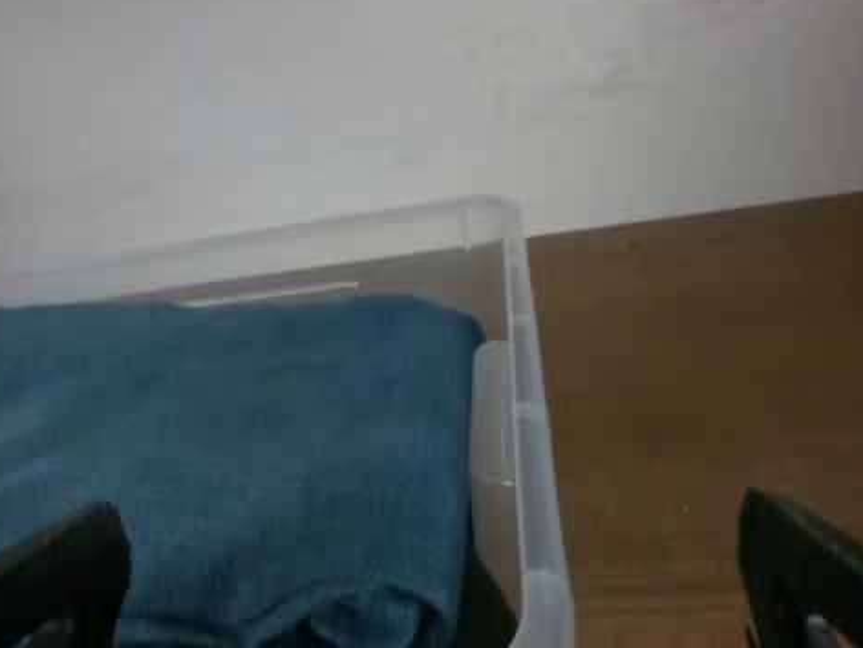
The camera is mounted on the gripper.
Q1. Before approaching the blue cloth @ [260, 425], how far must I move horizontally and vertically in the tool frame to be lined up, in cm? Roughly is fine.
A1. left: 6; down: 7

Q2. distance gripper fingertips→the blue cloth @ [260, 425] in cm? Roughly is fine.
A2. 16

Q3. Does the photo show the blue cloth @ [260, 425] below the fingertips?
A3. no

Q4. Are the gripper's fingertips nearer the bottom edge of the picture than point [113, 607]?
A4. no

